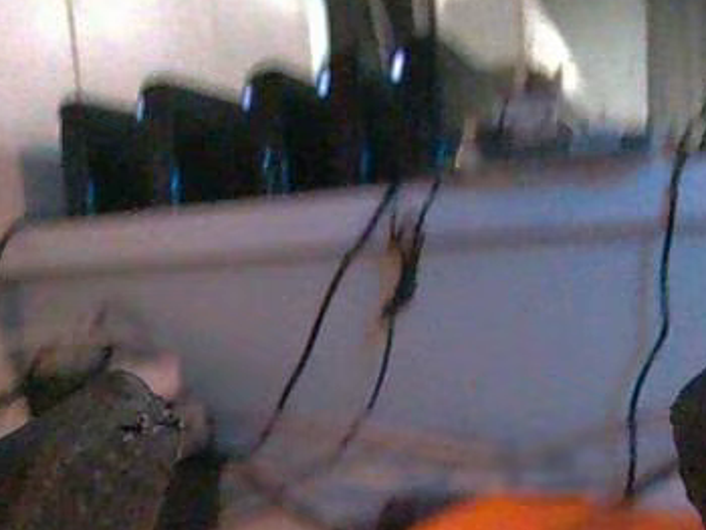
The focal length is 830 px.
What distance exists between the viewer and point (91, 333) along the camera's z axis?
2.103 ft

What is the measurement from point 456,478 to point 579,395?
9.8 centimetres

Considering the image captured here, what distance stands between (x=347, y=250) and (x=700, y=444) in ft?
1.495

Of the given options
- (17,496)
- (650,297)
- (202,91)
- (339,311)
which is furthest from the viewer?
(202,91)

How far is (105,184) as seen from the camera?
0.683m

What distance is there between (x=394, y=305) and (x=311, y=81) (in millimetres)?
234

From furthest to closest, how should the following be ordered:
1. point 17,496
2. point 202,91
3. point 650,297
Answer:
1. point 202,91
2. point 650,297
3. point 17,496

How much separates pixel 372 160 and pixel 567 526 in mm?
302

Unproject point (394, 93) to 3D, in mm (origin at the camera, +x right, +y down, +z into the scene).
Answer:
(29, -119, 589)

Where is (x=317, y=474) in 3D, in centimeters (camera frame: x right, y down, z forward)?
(-2.6, 15.0, 57.1)

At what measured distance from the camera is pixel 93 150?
681 mm

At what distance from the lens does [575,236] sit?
495mm

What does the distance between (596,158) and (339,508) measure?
285 millimetres

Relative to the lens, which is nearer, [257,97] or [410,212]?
[410,212]

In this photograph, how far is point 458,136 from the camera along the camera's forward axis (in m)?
0.584

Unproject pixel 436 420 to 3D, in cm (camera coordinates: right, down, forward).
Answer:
(5.5, 10.4, 53.8)

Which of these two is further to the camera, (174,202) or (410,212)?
(174,202)

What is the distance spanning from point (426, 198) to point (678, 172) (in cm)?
14.8

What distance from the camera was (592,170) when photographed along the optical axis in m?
0.470

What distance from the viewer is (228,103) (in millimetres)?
678

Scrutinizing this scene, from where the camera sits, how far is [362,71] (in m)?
0.606

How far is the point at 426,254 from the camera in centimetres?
53.7

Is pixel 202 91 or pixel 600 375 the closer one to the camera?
pixel 600 375
